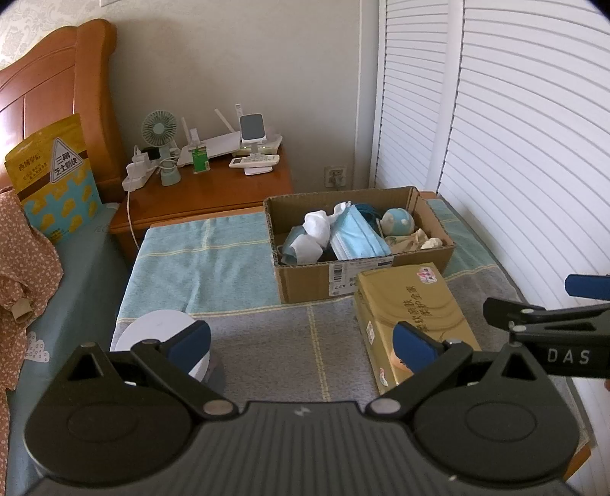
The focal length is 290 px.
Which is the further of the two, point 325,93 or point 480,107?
point 325,93

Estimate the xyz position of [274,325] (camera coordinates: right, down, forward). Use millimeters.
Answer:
(-32, 81, 323)

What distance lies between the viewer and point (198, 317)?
0.334 metres

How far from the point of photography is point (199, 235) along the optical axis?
1.490ft

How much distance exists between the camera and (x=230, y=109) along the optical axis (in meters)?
0.841

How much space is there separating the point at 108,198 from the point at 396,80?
0.946 m

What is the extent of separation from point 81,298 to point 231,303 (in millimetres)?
424

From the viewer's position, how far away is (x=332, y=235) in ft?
1.149

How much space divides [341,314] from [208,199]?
463mm

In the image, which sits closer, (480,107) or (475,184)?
(480,107)

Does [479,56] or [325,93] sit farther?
[325,93]

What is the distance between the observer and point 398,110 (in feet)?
2.404

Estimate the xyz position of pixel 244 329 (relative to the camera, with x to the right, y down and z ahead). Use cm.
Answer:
(-6.8, 8.6, 32.0)

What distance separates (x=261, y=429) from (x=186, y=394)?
0.024 metres

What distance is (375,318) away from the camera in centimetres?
25.8

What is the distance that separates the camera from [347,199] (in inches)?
16.11

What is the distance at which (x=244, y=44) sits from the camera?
27.52 inches

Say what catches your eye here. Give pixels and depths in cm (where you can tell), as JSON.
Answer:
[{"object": "small blue-and-white plush ball", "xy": [398, 220], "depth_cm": 38.1}, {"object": "blue face mask", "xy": [357, 236], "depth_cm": 33.4}, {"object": "wooden nightstand", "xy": [214, 190], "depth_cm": 67.8}, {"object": "gold tissue pack", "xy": [411, 317]}, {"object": "cardboard box", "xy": [305, 282], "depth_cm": 31.8}, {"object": "white round container", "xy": [160, 332], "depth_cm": 23.8}]
